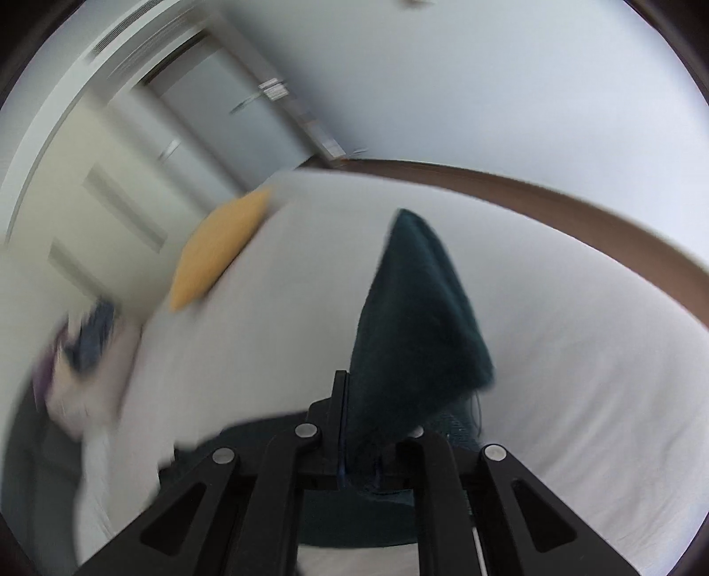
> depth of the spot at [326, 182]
Approximately 59.3cm.
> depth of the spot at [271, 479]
Approximately 5.5cm.
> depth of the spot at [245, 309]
Approximately 47.3cm.
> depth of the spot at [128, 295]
Approximately 175.9cm.
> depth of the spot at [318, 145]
Approximately 192.3cm.
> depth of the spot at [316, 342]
Approximately 30.3cm.
